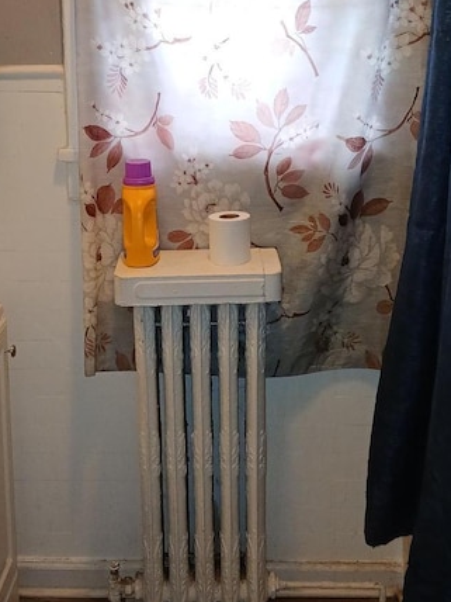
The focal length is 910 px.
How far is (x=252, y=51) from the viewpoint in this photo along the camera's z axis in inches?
76.2

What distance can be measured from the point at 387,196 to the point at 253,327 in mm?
423

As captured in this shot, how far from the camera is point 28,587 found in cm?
240

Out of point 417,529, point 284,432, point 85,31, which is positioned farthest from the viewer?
point 284,432

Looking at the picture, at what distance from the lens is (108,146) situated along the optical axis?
200 centimetres

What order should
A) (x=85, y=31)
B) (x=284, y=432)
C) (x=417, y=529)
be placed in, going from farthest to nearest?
(x=284, y=432) > (x=85, y=31) > (x=417, y=529)

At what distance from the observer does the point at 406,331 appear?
1760 mm

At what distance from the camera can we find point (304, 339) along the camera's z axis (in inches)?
84.2

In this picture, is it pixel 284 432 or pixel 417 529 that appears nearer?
pixel 417 529

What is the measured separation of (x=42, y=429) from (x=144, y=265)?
0.57m

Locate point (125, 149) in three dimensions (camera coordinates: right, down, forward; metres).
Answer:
(-0.22, -0.33, 2.00)

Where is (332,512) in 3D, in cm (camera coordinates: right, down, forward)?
(27, 53, 234)

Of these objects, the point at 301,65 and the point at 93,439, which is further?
the point at 93,439

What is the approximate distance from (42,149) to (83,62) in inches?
9.5

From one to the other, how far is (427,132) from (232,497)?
3.07 ft

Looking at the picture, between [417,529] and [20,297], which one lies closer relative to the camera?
[417,529]

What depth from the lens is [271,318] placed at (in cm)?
212

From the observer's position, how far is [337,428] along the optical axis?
228cm

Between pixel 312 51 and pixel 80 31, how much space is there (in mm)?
497

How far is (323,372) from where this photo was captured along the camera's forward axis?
2222 millimetres

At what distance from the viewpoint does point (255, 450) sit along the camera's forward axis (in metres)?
2.09

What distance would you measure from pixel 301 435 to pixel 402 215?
609mm

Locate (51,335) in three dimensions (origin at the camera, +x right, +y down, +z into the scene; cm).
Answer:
(-42, 8, 221)
